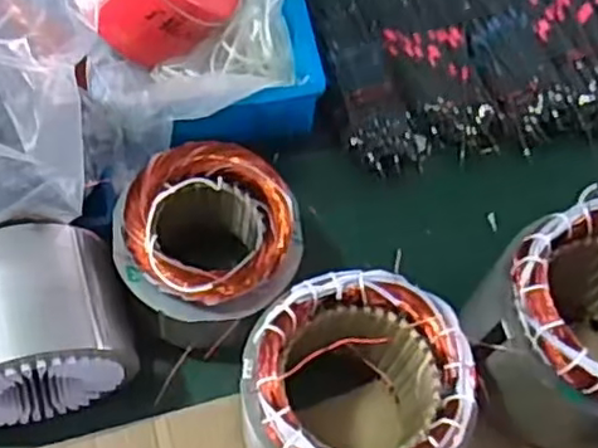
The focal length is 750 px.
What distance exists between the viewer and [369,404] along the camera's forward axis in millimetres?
640

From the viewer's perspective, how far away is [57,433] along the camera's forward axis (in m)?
0.62

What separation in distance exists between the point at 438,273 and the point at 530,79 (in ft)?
0.70

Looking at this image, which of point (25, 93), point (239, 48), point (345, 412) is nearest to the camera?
point (25, 93)

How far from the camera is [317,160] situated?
0.76 meters

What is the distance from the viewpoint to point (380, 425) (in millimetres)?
636

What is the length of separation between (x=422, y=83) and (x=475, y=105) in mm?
55

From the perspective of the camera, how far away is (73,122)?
1.597ft

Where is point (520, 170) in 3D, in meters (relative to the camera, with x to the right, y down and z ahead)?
(0.207, -0.051, 0.766)

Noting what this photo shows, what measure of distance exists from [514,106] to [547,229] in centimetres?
24.4

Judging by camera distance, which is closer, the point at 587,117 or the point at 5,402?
the point at 5,402

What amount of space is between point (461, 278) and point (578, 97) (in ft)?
0.68

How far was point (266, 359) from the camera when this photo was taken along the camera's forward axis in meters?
0.50

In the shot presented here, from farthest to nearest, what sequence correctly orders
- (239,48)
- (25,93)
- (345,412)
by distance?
(239,48), (345,412), (25,93)

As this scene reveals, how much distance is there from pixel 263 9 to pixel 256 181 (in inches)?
8.05

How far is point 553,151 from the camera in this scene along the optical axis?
770 millimetres

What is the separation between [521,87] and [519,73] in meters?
0.01

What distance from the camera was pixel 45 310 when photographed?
1.673ft

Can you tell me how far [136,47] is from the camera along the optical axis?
0.69 m

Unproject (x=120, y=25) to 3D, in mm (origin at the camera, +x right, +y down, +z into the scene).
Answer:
(-165, -182, 679)

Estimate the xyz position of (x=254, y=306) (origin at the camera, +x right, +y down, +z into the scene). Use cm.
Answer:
(-3.5, 6.3, 57.0)

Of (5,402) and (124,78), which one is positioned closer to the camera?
(5,402)

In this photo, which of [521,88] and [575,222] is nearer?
[575,222]
